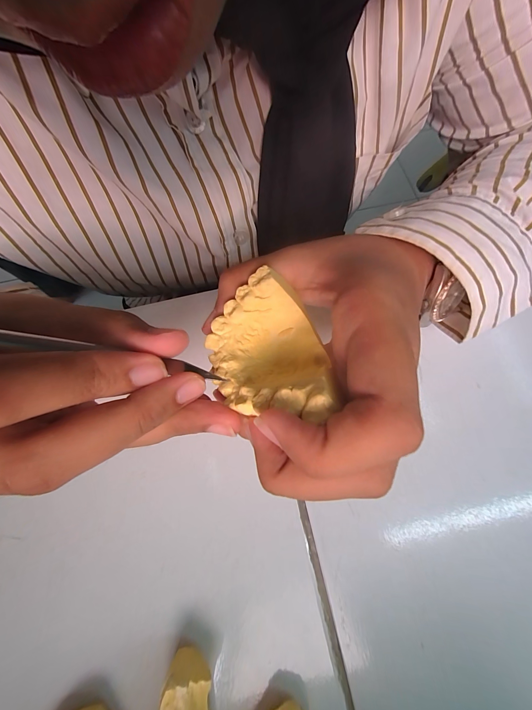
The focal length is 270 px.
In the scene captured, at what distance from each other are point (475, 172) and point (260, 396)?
0.190 meters

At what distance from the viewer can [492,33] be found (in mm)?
151

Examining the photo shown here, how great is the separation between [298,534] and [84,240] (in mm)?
278

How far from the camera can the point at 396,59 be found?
0.150 metres

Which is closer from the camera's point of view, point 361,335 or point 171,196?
point 361,335

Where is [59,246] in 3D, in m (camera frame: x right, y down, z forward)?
(-0.138, -0.072, 0.179)

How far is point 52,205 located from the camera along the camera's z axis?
0.156m

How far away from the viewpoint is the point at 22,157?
0.139 m

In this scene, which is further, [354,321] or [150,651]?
[150,651]

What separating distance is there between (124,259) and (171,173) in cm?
7.4

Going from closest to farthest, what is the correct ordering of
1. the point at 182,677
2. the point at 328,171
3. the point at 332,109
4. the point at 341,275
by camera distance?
1. the point at 341,275
2. the point at 182,677
3. the point at 332,109
4. the point at 328,171

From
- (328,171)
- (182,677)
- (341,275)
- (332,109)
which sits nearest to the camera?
(341,275)

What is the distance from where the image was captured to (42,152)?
14.2 centimetres

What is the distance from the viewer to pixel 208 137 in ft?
0.530

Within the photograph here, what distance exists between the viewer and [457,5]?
0.461 feet

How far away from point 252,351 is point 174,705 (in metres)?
0.162

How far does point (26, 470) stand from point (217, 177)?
0.171 m

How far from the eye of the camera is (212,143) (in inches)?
6.37

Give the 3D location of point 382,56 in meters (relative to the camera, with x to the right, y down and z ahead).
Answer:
(0.065, -0.166, 0.148)

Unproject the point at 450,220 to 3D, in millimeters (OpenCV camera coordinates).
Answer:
(87, -63, 125)

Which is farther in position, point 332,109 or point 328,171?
point 328,171

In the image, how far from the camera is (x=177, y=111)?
0.497 feet

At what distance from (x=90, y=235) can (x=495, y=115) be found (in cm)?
28.4
